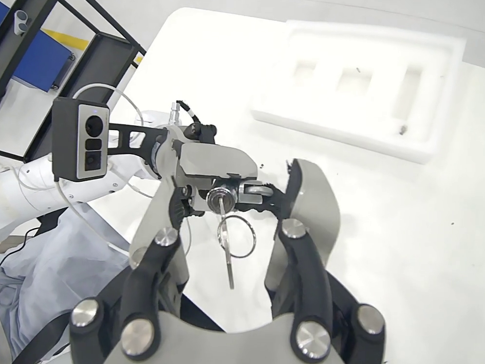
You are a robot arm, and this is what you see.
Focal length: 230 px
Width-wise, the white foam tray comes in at 0.30 metres.
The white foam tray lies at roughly 0.38 metres from the camera.
